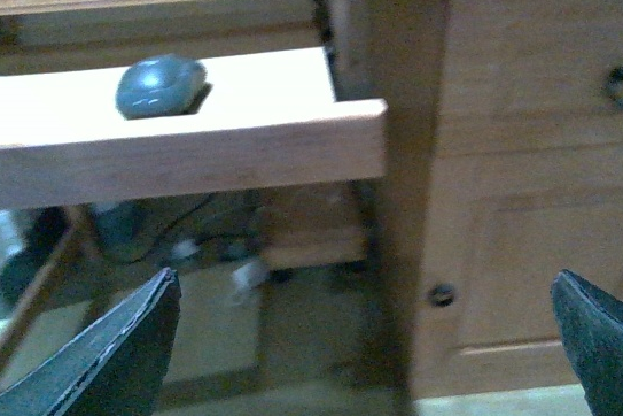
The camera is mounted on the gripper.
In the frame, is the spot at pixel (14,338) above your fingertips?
no
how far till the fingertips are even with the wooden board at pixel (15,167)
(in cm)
16.3 centimetres
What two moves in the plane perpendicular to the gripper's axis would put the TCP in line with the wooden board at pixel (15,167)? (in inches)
left: 7.6 inches and down: 2.2 inches
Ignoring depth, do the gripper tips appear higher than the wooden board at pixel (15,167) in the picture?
no
